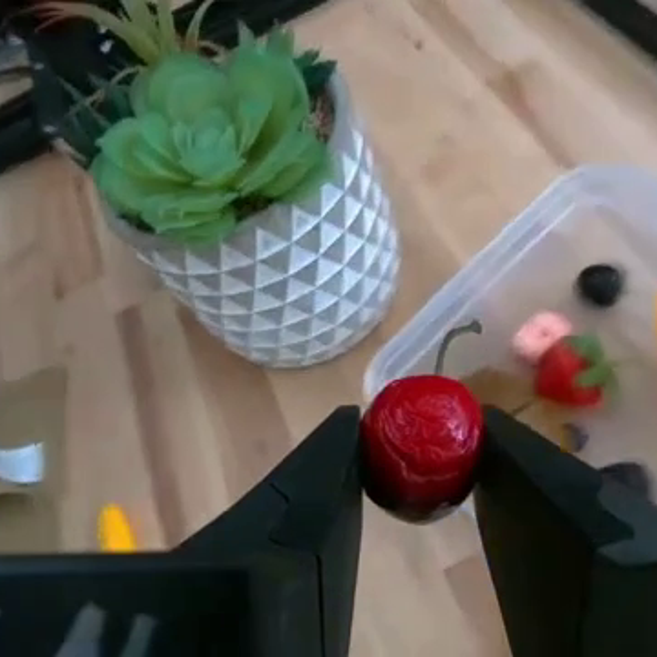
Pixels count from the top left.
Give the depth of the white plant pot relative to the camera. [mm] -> about 279 mm
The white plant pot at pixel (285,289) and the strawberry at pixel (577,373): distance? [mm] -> about 142 mm
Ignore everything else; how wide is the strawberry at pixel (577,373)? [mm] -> about 35 mm
